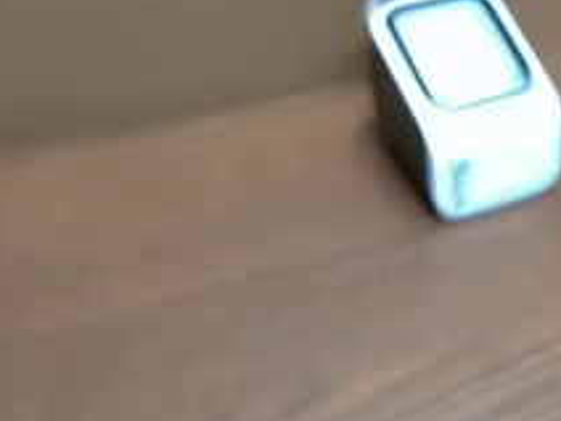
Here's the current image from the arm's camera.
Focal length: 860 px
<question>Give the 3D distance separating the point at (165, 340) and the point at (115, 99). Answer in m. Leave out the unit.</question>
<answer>0.213</answer>
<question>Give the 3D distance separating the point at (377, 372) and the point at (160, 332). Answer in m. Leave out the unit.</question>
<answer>0.121</answer>
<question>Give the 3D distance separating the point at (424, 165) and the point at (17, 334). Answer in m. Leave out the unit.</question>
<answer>0.245</answer>
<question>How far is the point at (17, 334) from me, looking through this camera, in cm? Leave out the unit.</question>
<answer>48.5</answer>
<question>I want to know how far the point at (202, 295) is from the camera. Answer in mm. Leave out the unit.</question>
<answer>493</answer>
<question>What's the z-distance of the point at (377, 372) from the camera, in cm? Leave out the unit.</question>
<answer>43.9</answer>
